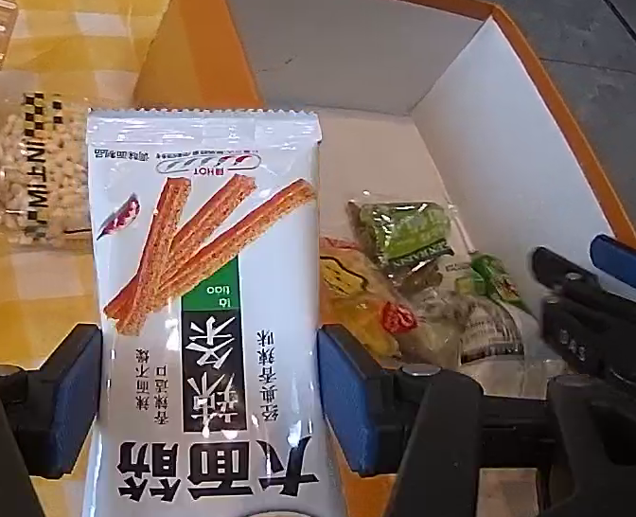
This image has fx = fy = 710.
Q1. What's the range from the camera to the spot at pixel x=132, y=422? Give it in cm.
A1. Roughly 12.5cm.

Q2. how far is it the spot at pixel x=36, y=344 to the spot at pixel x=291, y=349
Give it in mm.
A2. About 201mm, straight-line.

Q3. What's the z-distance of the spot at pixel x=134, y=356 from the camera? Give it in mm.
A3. Roughly 127mm.

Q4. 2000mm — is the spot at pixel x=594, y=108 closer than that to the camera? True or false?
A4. True

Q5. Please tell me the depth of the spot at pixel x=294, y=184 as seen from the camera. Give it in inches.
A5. 5.3in or so.

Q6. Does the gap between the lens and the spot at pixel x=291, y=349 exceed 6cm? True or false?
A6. True

